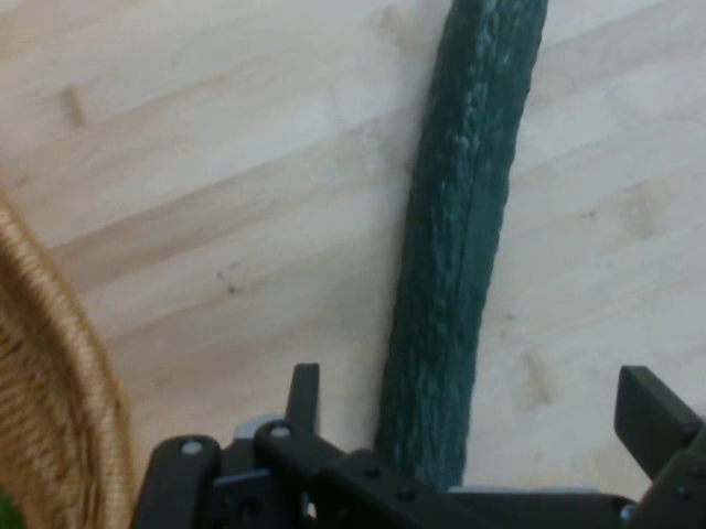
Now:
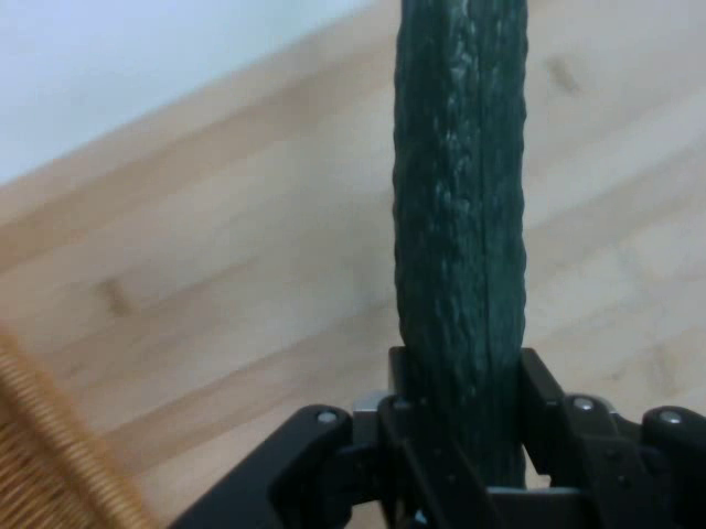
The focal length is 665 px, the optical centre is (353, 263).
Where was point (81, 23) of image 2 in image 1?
out of view
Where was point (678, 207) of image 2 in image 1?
[674, 45]
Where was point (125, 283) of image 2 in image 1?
[82, 94]
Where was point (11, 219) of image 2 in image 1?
out of view
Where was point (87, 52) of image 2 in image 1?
out of view
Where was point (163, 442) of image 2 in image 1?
[114, 260]
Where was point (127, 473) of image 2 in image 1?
[74, 289]
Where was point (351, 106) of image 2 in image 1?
out of view
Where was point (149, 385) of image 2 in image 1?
[102, 201]
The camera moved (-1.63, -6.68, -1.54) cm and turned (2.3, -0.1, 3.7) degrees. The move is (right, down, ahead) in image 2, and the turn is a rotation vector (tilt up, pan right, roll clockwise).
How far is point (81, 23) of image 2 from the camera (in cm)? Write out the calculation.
In image 1: out of view, so can't triangulate
Estimated depth ≈ 35.0 cm
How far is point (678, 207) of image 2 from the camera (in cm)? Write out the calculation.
In image 1: (674, 45)
Lens distortion: small
Without the rotation = (674, 45) rotated by (-2.3, 0.1, -3.7) degrees = (658, 54)
Parallax in y = 54 - 207 = -153 px
Pixels from centre = 54 - 263 = -209 px
Depth = (focal length * move down - pixels from centre * move ahead) / parallax = (665 * (-6.68) - (-209) * (-1.54)) / (-153) = (-4442.2 - 321.86) / (-153) = -4764.06 / (-153) = 31.1 cm
